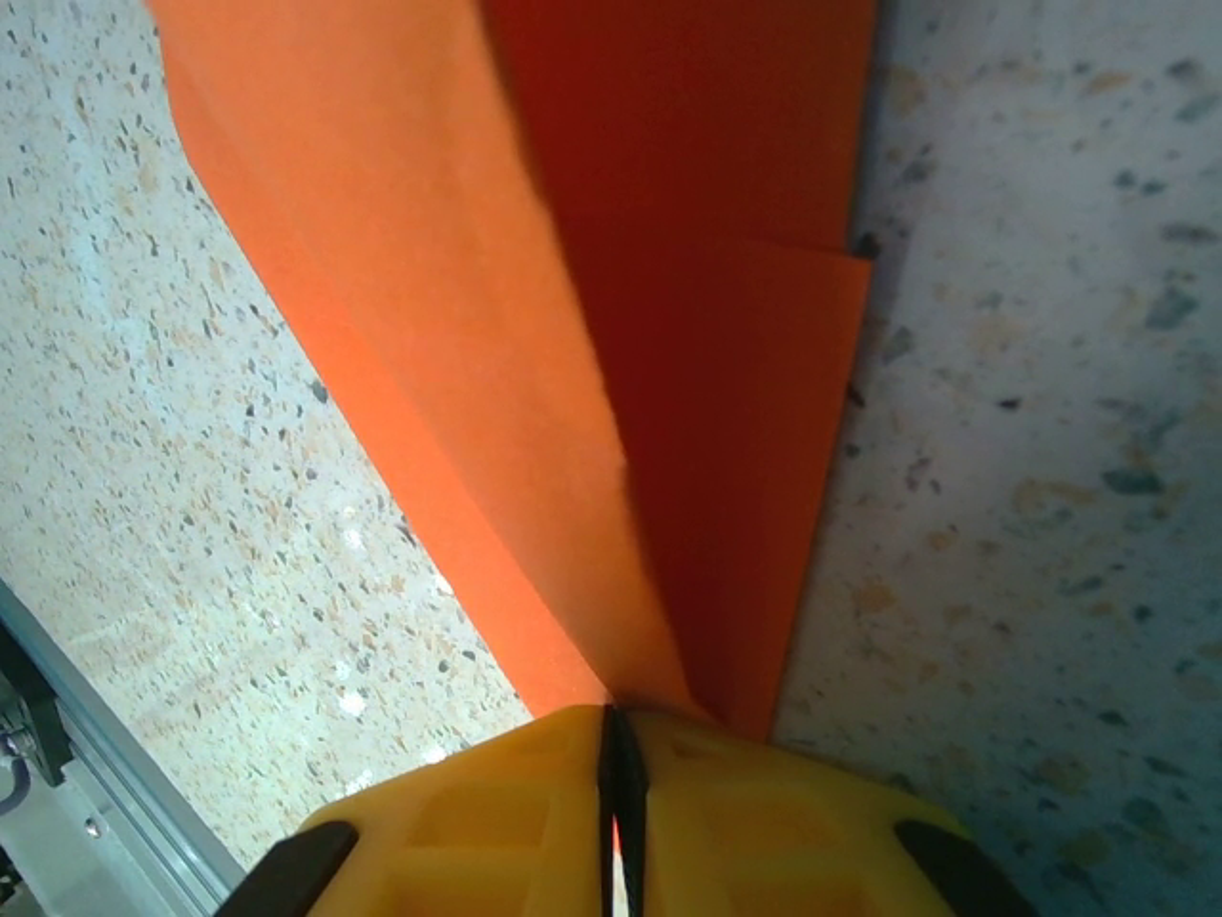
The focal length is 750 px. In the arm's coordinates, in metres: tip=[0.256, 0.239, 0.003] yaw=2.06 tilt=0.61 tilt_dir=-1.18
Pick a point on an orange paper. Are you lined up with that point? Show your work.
Orange paper: at (541, 230)
Going straight down, the gripper lands at: (626, 742)
Offset right in the picture: about -0.007 m
Offset up in the picture: about 0.061 m
Picture right, in the arm's axes = (cos(yaw), sin(yaw)) = (cos(2.06), sin(2.06)) = (-0.470, 0.883)
Picture up, in the arm's axes = (-sin(yaw), cos(yaw)) = (-0.883, -0.470)
Move = offset right * picture right + offset up * picture up = -0.007 * (-0.470, 0.883) + 0.061 * (-0.883, -0.470) = (-0.051, -0.035) m
Target = tip + move = (0.256, 0.239) + (-0.051, -0.035) = (0.205, 0.204) m
Distance to move = sqrt((-0.051)^2 + (-0.035)^2) = 0.062 m
Lined up (within 0.02 m)? 0.062 >= 0.02, so no
